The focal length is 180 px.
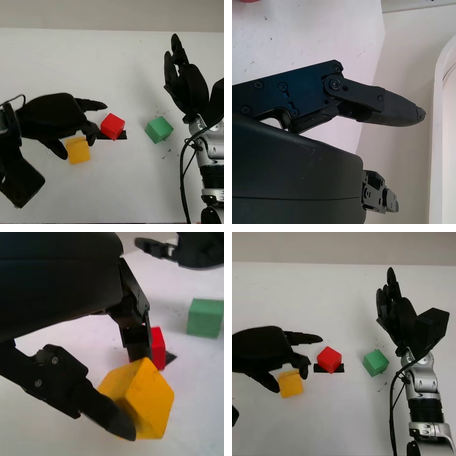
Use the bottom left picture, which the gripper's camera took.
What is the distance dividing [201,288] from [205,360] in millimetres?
222

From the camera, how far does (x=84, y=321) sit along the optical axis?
0.367 m

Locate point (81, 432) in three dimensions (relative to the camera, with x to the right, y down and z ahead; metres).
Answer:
(-0.035, 0.102, 0.209)

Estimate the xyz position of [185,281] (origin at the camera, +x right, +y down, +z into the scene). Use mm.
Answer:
(177, -150, 443)

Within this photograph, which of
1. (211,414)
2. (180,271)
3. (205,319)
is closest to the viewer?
(211,414)

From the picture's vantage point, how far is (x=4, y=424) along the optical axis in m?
0.225

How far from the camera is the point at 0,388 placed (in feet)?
0.873

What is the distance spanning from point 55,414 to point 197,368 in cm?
19.8

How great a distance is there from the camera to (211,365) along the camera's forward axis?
25.0cm

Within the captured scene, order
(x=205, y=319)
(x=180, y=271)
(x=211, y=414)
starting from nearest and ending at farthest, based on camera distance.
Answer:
(x=211, y=414) < (x=205, y=319) < (x=180, y=271)

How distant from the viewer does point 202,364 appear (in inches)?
9.97

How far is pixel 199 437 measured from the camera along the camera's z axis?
0.610ft

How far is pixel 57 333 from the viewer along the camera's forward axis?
0.346 metres

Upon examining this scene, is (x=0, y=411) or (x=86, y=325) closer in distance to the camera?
(x=0, y=411)

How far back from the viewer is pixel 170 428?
19.7 centimetres

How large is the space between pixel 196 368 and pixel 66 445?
188mm

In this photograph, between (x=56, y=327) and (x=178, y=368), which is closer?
(x=178, y=368)

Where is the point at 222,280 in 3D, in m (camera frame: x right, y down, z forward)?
(0.253, -0.146, 0.421)

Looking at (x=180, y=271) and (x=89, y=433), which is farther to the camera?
(x=180, y=271)

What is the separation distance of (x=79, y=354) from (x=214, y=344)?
21.0 centimetres

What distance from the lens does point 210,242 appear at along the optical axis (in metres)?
0.250

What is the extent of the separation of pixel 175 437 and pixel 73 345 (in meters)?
0.206
